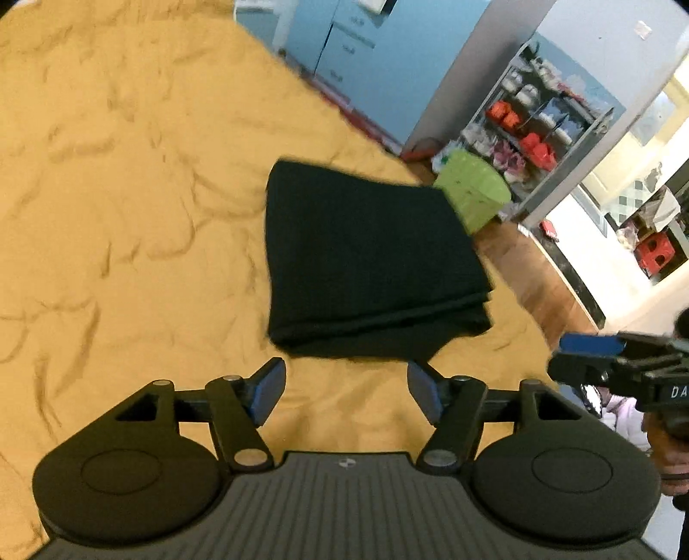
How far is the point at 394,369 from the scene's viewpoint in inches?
10.25

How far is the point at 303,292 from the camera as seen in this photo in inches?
9.70

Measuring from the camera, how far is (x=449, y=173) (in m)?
1.115

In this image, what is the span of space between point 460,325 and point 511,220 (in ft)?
5.006

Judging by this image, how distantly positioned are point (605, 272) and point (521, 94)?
1.522m

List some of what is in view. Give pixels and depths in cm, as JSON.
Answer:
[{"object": "compact rectangle", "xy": [370, 267], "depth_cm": 28.0}, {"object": "wrinkled mustard-yellow bedsheet", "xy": [129, 194], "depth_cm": 27.4}]

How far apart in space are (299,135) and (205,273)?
0.814 feet

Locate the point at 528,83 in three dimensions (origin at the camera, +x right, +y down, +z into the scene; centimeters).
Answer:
(78.6, -90.4, 102.3)

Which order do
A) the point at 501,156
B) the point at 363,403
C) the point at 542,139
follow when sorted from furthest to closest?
the point at 501,156 → the point at 542,139 → the point at 363,403

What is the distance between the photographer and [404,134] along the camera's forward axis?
1.355m

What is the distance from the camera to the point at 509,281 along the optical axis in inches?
50.48

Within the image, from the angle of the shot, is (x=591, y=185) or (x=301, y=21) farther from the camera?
(x=591, y=185)

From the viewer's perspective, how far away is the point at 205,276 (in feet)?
0.870

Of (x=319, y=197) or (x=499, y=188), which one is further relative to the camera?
(x=499, y=188)

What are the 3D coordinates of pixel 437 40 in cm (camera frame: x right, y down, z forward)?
(36.0, -100.8, 96.9)

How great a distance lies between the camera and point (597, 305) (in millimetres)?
1523

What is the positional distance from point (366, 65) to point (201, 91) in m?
1.195

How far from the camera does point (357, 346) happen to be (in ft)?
0.839
